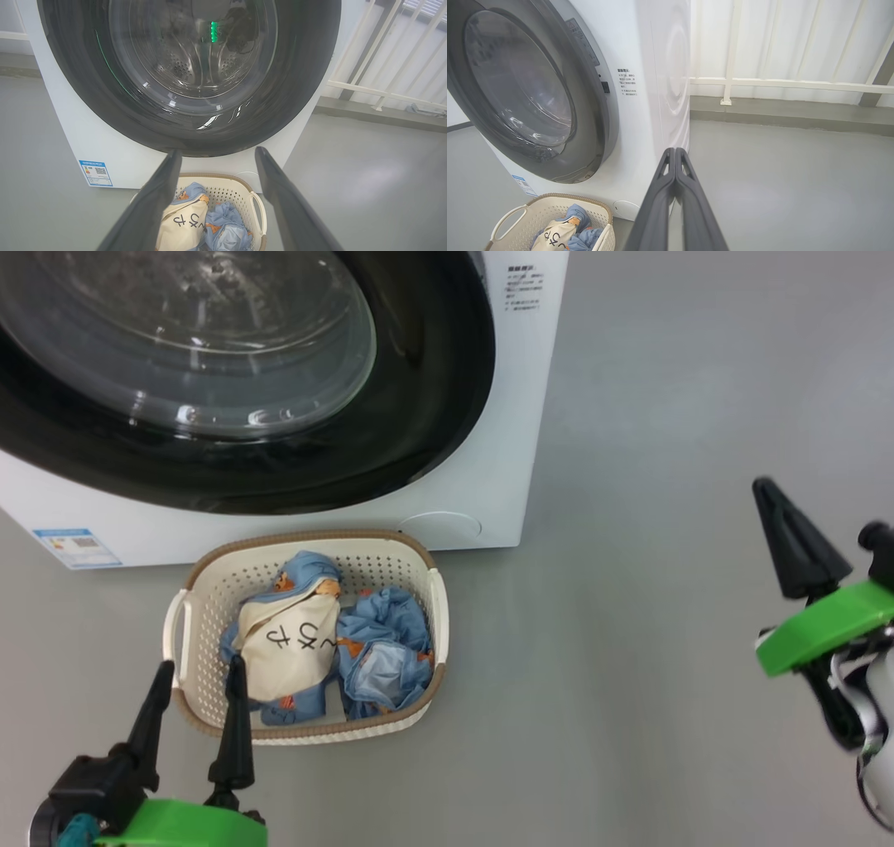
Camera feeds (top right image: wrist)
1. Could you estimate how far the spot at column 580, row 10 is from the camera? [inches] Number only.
10.6
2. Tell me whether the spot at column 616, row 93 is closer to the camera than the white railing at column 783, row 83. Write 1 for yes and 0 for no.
1
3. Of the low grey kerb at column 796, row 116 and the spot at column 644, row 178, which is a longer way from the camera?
low grey kerb at column 796, row 116
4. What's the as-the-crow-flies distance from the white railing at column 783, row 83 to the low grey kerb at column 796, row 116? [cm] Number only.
22.5
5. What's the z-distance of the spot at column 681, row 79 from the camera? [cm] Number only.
53.4
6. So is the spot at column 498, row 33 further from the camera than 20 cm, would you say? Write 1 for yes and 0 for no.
1
